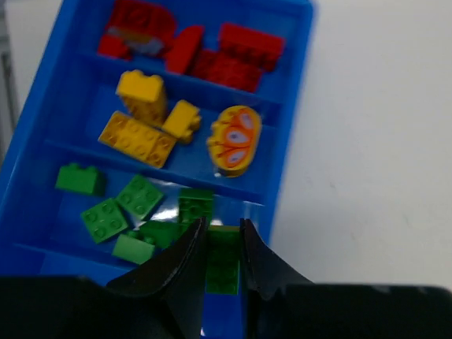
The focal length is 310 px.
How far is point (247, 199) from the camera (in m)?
0.30
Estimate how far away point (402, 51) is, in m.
0.36
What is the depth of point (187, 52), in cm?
29.3
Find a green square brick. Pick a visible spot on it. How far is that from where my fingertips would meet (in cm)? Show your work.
Where the fingertips would meet: at (223, 224), depth: about 14.9 cm
Green square brick: at (76, 179), depth: about 26.7 cm
Forward = object depth - fingertip depth = 26.7 - 14.9 = 11.8 cm
Right of the fingertips: about -13.3 cm
Down from the fingertips: about -2.5 cm
Total distance = sqrt(forward^2 + right^2 + down^2) = sqrt(11.8^2 + (-13.3)^2 + (-2.5)^2) = 18.0 cm
